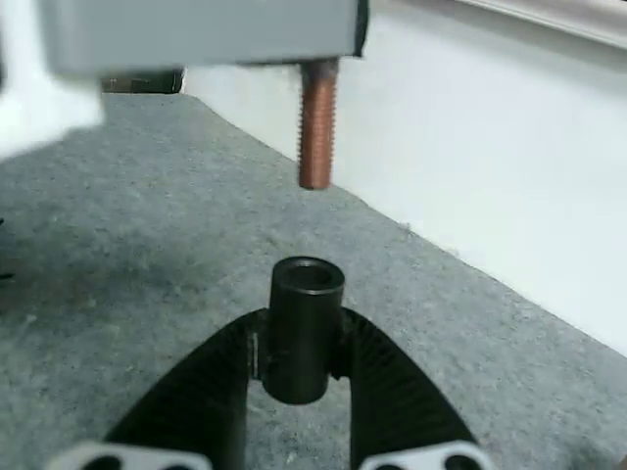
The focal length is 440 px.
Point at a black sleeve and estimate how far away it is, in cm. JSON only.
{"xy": [305, 328], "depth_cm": 11.1}
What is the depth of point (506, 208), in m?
0.448
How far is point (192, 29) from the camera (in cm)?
6.4
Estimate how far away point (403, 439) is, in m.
0.081
